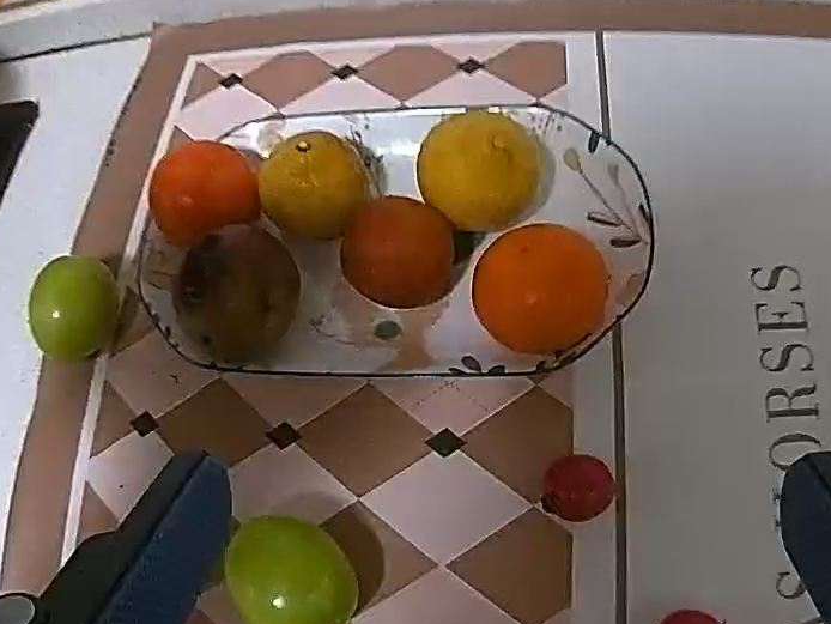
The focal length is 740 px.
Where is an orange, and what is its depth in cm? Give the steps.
Location: (544, 276)
Edge pixels: (481, 324), (598, 254)
Span in the image = sqrt((598 - 481)**2 + (324 - 254)**2) = 136 px
Physical span ~ 6.2 cm
Depth = focal length * physical span / span in the image = 740 * 6.2 / 136 = 33.7 cm
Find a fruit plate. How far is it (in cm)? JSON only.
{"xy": [590, 183], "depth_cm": 40.1}
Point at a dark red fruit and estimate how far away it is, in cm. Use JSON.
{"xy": [577, 491], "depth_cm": 31.4}
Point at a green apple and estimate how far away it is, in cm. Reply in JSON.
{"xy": [291, 579], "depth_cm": 27.8}
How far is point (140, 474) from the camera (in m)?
0.351
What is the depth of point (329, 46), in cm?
48.8
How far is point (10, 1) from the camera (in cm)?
48.9
